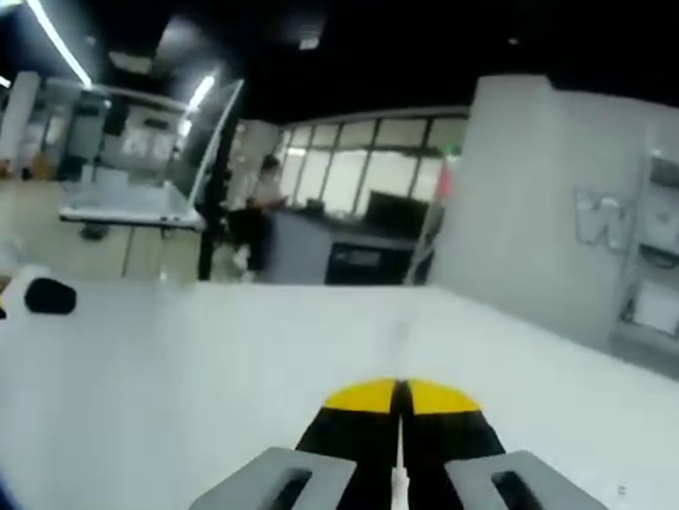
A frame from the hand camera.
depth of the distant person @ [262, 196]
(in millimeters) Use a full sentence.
From where the picture was taken, the distant person @ [262, 196] is about 2766mm away.
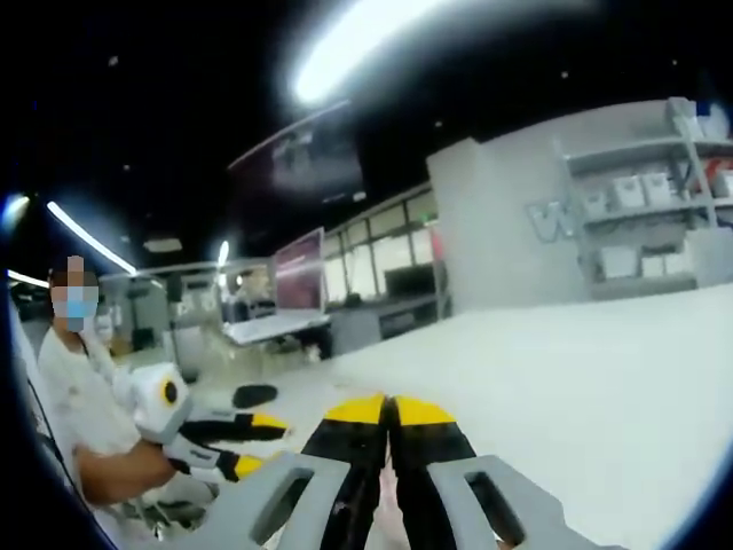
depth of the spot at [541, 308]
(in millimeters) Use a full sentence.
From where the picture was taken, the spot at [541, 308] is about 930mm away.
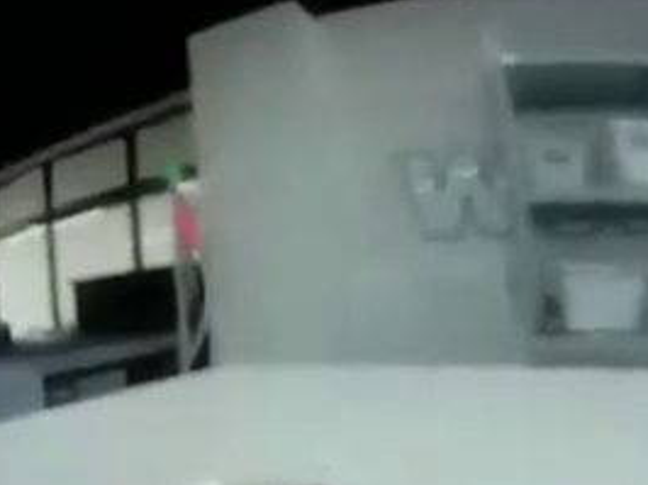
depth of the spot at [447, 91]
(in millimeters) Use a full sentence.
From where the picture was taken, the spot at [447, 91] is about 2673mm away.
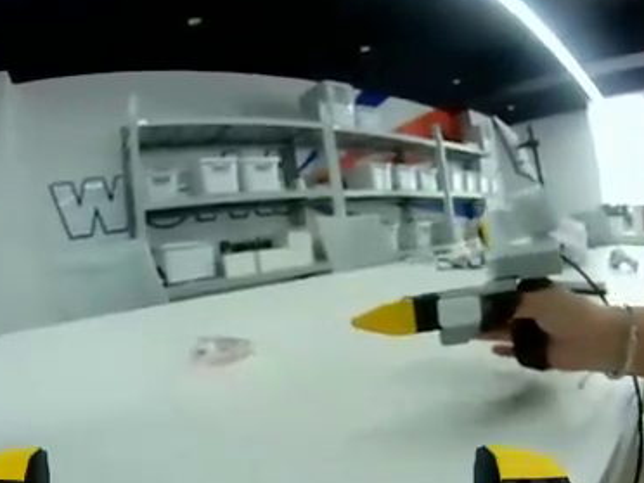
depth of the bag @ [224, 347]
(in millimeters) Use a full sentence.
From where the picture was taken, the bag @ [224, 347] is about 477mm away.
